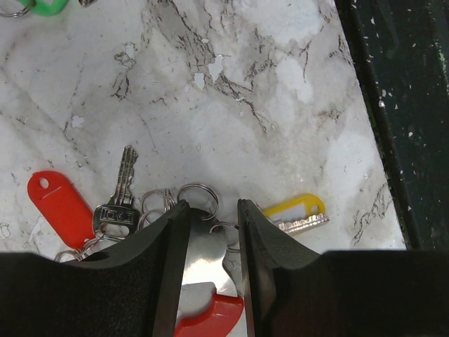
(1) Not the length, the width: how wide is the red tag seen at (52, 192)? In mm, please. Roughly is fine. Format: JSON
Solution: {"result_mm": 23}
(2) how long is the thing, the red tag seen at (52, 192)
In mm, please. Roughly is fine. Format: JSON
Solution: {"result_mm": 44}
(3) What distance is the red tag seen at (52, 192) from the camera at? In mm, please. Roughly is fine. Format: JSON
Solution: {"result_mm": 146}
